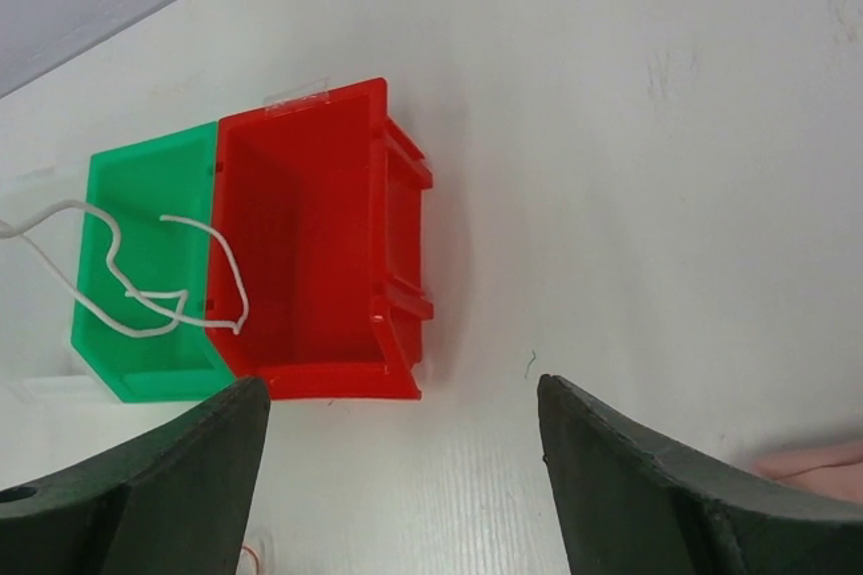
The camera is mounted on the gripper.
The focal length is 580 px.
what sideways move puts the gripper in line with the red box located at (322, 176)? No need to be exact. 6 centimeters to the left
Looking down the gripper's axis, how far ahead of the tips is the red box? No need to be exact. 26 centimeters
